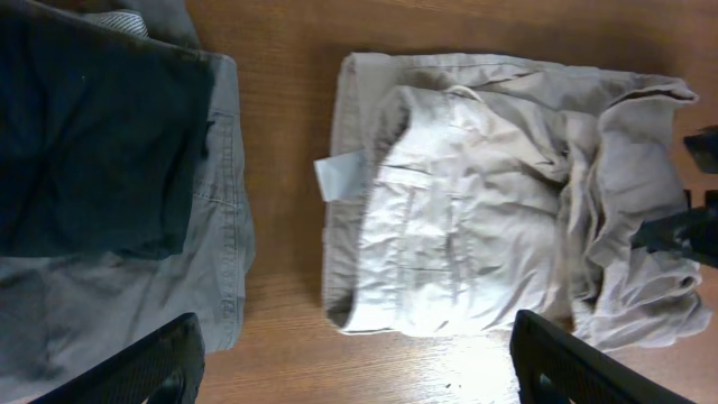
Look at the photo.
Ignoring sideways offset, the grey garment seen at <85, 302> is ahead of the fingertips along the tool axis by 106mm.
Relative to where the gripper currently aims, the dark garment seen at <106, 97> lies 145mm to the left and 36mm up.
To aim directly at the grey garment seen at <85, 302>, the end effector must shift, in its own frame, down.
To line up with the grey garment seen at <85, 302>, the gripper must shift left.
